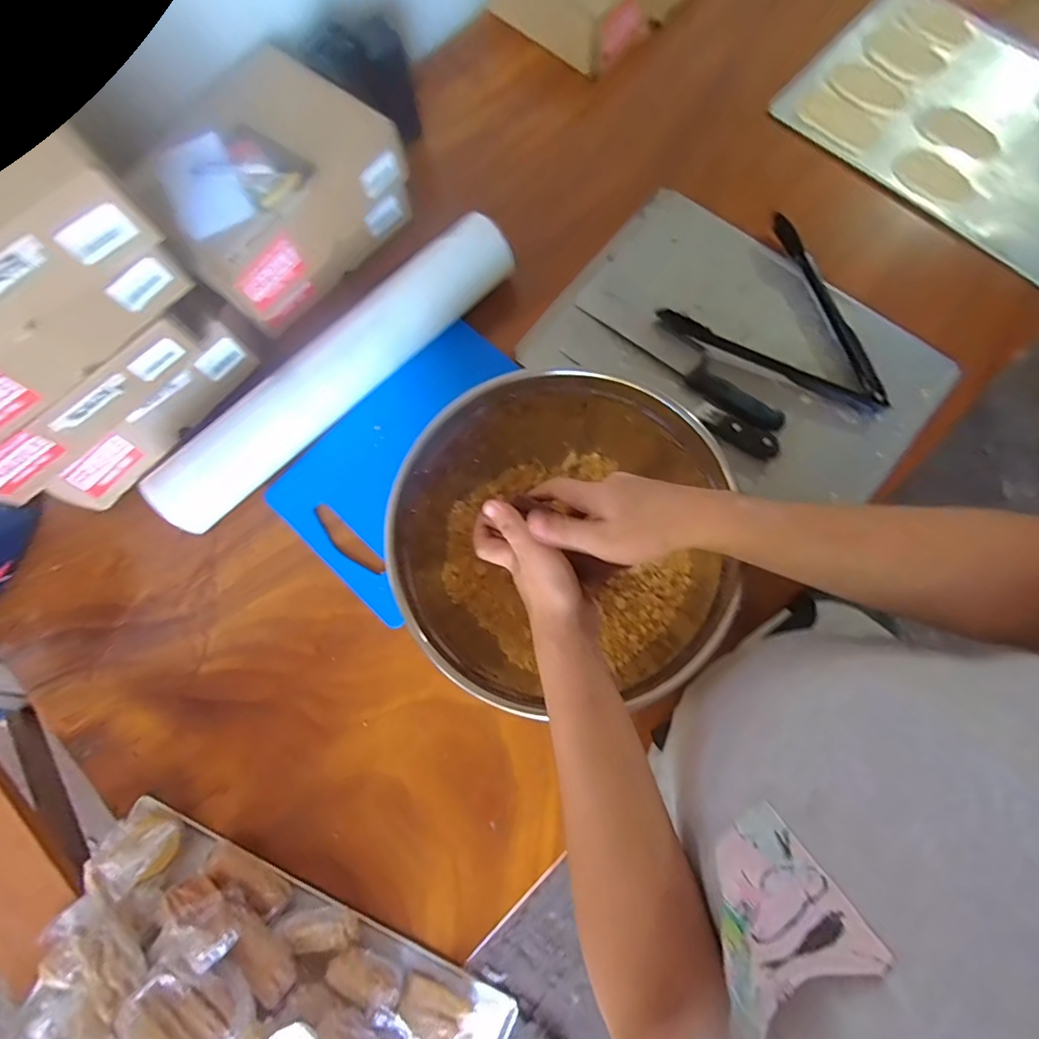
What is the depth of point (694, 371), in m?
0.635
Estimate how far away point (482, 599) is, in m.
0.449
